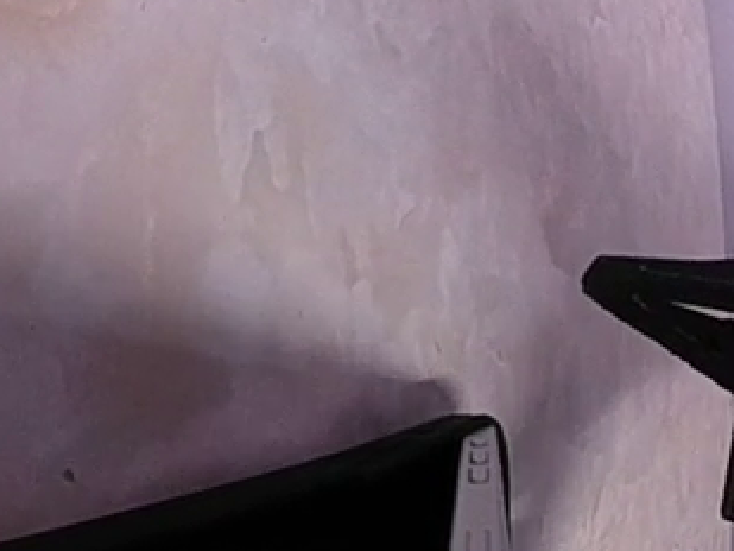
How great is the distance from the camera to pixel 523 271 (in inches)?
9.71

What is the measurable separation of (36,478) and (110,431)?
0.047 feet

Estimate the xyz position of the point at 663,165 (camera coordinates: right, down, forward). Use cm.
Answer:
(15.4, -5.9, 41.9)

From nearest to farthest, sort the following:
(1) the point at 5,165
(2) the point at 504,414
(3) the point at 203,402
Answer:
(1) the point at 5,165 → (3) the point at 203,402 → (2) the point at 504,414

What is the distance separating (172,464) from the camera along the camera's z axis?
12.4cm

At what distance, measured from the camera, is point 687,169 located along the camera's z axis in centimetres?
47.5

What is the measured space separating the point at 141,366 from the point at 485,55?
0.485ft

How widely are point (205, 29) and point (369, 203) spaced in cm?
5.6

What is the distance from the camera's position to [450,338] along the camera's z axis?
203mm

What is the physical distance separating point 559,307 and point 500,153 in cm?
6.4

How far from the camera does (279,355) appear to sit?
0.147 metres

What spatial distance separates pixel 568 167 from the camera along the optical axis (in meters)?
0.287

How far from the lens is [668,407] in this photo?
0.403 meters

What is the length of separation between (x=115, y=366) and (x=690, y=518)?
42.4 centimetres

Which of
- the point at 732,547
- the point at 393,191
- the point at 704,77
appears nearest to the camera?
the point at 393,191

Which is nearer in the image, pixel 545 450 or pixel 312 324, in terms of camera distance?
pixel 312 324

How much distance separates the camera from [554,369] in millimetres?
263

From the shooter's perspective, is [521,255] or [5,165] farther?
[521,255]

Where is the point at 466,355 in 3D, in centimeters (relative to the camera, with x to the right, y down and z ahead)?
(2.5, 2.0, 21.1)

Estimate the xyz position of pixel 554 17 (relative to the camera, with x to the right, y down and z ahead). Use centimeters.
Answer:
(6.5, -9.1, 28.2)

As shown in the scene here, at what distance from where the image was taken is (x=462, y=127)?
0.702 feet

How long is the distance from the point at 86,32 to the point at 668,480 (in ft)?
1.234

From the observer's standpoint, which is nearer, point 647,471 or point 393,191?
point 393,191
